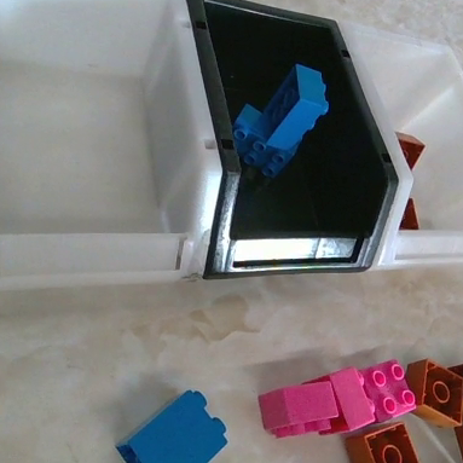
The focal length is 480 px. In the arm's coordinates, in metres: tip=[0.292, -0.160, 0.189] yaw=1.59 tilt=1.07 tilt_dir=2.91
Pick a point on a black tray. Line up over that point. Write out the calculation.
Black tray: at (223, 206)
Spot straight below the gripper: (83, 459)
Offset right in the image: about 0.043 m
Offset up in the image: about 0.118 m
Image right, in the arm's axes = (cos(yaw), sin(yaw)) = (cos(1.59), sin(1.59)) = (-0.019, 1.000)
Image up, in the arm's axes = (-sin(yaw), cos(yaw)) = (-1.000, -0.019)
Move = offset right * image right + offset up * image up = 0.043 * (-0.019, 1.000) + 0.118 * (-1.000, -0.019) = (-0.119, 0.041) m
Target = tip + move = (0.292, -0.160) + (-0.119, 0.041) = (0.173, -0.119) m
Distance to move = sqrt((-0.119)^2 + 0.041^2) = 0.126 m
Lined up before the move (within 0.02 m)? 0.126 >= 0.02, so no
